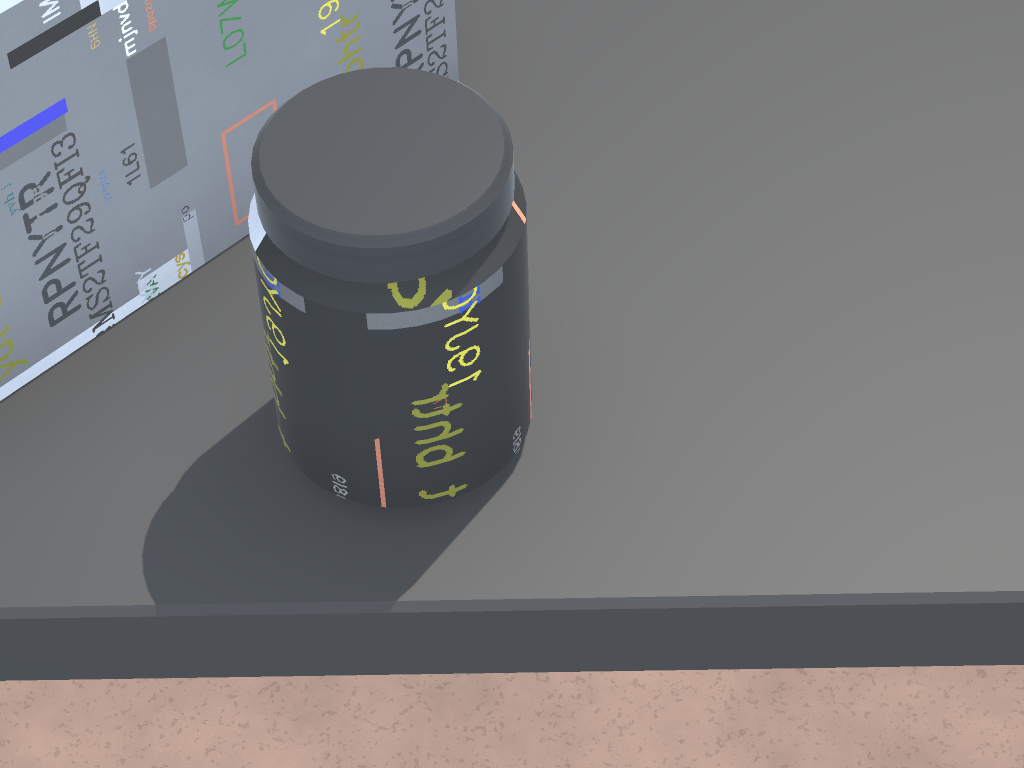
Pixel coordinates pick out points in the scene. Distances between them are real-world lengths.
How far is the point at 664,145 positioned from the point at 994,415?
0.424 feet

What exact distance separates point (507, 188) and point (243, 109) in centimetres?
11.7

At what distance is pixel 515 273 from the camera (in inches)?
21.70

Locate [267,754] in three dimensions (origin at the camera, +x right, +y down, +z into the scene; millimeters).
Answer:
(-141, 213, 1379)

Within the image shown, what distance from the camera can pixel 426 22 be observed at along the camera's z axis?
663mm

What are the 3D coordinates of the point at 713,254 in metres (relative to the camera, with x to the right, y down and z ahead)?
(0.054, -0.035, 0.648)

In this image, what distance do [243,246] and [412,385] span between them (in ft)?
0.394

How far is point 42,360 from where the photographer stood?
622mm

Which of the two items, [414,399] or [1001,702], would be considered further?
[1001,702]

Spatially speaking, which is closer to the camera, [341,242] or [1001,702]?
[341,242]

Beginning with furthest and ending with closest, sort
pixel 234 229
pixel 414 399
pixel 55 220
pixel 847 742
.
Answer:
pixel 847 742 → pixel 234 229 → pixel 55 220 → pixel 414 399

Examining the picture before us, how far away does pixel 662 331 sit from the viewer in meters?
0.630

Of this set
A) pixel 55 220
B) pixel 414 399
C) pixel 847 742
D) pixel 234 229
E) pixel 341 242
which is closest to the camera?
pixel 341 242

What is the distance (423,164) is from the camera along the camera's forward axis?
53.6 cm

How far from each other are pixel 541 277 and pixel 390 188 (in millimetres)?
119

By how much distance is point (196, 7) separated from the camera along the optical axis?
0.592 metres

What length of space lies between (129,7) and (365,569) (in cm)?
14.6

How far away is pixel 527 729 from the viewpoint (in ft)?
4.547

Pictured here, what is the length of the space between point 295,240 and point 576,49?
0.655 feet

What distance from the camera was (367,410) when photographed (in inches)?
22.00

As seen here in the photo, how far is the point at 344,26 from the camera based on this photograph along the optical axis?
0.638m

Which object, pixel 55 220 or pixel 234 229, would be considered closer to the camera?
pixel 55 220

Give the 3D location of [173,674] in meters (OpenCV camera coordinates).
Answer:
(-0.084, 0.072, 0.594)
